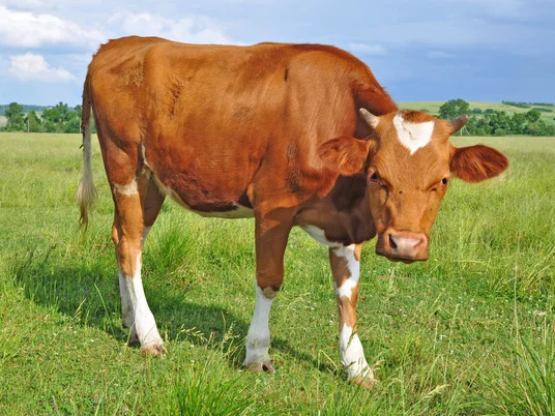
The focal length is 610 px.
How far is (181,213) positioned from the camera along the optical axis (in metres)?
9.73

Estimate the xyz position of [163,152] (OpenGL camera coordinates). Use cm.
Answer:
(-98, 47, -522)

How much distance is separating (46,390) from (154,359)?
0.88 m

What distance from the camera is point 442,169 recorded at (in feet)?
12.6

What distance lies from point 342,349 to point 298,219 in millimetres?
1053

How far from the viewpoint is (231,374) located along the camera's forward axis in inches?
178

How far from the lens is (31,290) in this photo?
6.06 metres

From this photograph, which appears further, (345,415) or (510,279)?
(510,279)

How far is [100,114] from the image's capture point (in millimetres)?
5741

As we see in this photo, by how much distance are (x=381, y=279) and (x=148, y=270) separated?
8.76 ft

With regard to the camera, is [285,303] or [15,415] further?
[285,303]

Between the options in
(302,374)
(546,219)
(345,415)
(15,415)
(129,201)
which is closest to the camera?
(345,415)

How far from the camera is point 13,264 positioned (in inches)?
250

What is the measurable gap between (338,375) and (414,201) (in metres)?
1.45

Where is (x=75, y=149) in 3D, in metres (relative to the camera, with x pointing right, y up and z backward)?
(-9.33, 2.70, -28.09)

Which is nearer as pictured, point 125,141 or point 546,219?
point 125,141

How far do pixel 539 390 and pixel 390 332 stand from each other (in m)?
2.28

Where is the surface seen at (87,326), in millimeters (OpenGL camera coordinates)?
(-1721, -1074, -5526)

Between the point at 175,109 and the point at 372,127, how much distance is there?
186 centimetres

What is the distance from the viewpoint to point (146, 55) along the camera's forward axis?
556cm

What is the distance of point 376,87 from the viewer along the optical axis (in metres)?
4.66

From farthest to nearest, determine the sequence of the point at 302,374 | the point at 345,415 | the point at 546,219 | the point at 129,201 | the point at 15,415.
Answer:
the point at 546,219 → the point at 129,201 → the point at 302,374 → the point at 15,415 → the point at 345,415

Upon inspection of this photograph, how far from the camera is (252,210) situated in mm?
5006
